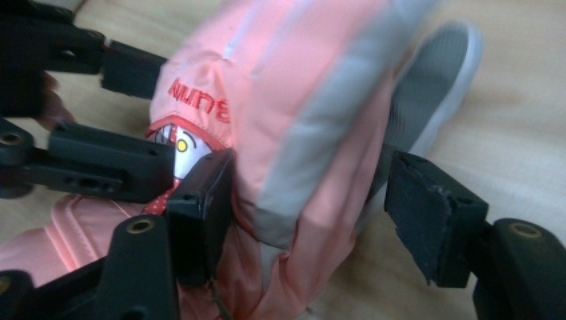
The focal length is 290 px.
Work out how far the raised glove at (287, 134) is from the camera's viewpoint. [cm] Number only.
7.3
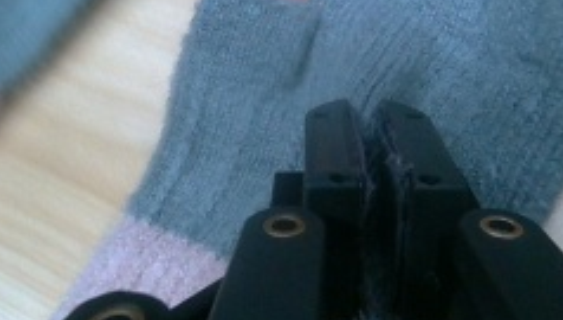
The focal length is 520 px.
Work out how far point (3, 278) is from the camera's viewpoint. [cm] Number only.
17.6
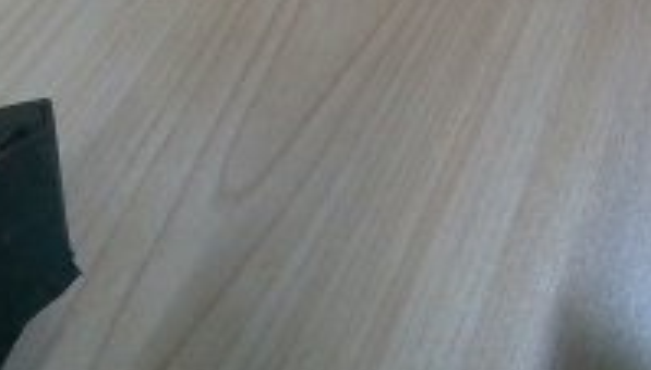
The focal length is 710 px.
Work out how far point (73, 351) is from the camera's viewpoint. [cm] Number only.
11.2
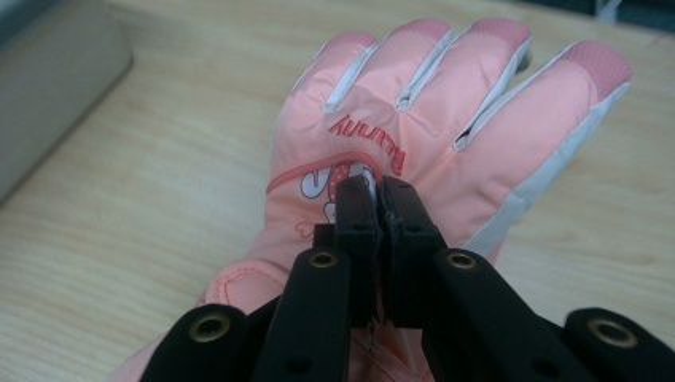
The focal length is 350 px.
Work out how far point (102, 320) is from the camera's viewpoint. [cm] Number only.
19.3
